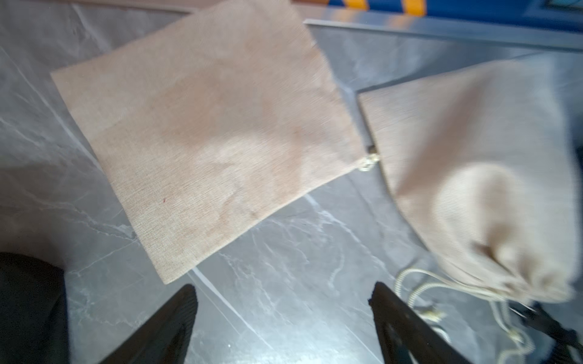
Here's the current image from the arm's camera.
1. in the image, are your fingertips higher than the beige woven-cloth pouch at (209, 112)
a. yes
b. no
b. no
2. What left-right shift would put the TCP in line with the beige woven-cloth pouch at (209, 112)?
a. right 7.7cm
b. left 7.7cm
b. left 7.7cm
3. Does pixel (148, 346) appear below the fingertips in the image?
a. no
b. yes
b. yes
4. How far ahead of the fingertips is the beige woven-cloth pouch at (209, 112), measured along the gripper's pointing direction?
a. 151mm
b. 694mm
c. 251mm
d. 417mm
a. 151mm
